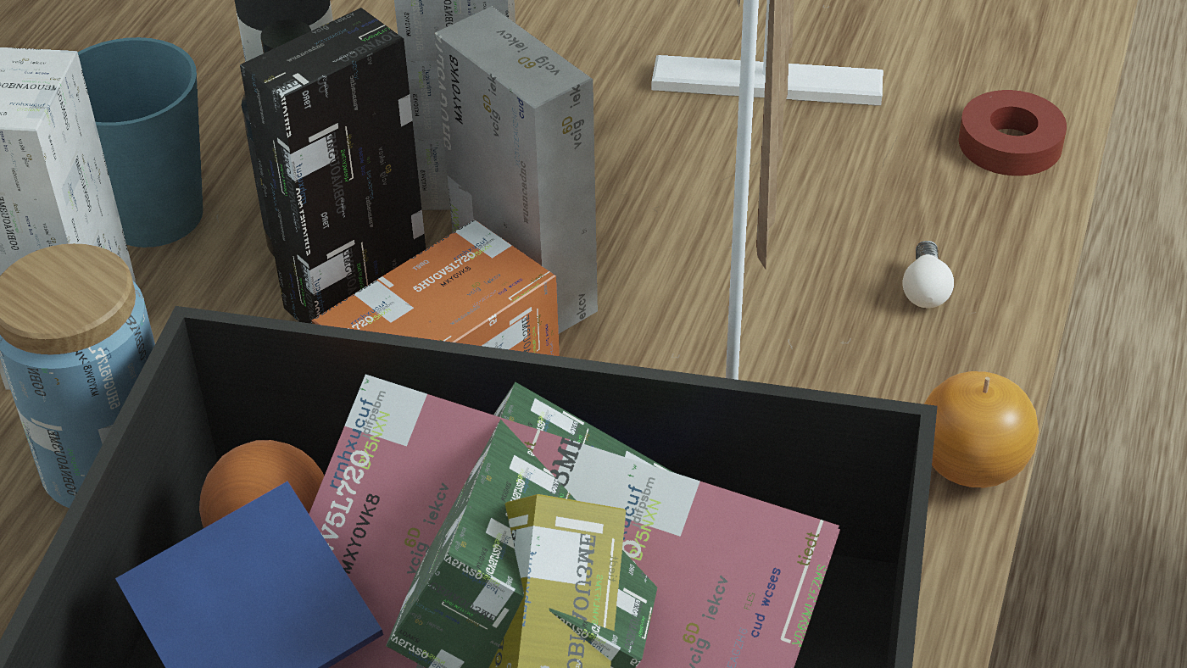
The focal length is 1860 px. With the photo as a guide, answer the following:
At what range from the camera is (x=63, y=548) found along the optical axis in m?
0.870

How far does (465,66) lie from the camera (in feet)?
3.449

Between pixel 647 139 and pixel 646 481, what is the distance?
0.444 metres

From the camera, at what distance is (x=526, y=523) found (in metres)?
0.822

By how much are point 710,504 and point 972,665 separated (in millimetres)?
189

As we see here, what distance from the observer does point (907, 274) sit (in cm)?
113.8

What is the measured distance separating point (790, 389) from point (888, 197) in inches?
12.91

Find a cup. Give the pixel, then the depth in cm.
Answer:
(151, 143), 113.6 cm

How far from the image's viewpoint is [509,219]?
3.595 feet

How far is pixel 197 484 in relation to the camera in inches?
40.67

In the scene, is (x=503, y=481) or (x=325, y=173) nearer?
(x=503, y=481)

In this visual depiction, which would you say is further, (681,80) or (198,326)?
(681,80)

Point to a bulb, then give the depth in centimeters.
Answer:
(927,277), 112.9 centimeters

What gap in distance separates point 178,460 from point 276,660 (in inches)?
7.40

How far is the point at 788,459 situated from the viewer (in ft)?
3.160

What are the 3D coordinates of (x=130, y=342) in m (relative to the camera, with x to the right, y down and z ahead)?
(-0.242, 0.004, 0.972)

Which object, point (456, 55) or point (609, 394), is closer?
point (609, 394)

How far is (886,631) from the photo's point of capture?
3.187ft

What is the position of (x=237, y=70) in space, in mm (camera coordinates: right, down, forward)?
(-255, -189, 1338)
